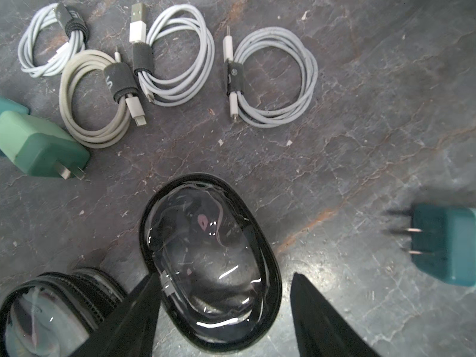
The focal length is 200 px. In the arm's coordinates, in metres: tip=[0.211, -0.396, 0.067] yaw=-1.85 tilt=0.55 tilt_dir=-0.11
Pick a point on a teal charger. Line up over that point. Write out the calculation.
Teal charger: pixel (458, 237)
Going straight down, the gripper lands at: (230, 248)
Gap right in the picture ≈ 0.133 m
Gap up in the picture ≈ 0.017 m
Picture right, in the arm's axes = (cos(yaw), sin(yaw)) = (cos(-1.85), sin(-1.85)) = (-0.276, -0.961)
Picture up, in the arm's axes = (-sin(yaw), cos(yaw)) = (0.961, -0.276)
Move = gap right * picture right + gap up * picture up = 0.133 * (-0.276, -0.961) + 0.017 * (0.961, -0.276) = (-0.020, -0.133) m
Target = tip + move = (0.211, -0.396) + (-0.020, -0.133) = (0.191, -0.529) m
Distance to move = sqrt((-0.020)^2 + (-0.133)^2) = 0.134 m
Lined up already (within 0.02 m)? 0.134 >= 0.02, so no
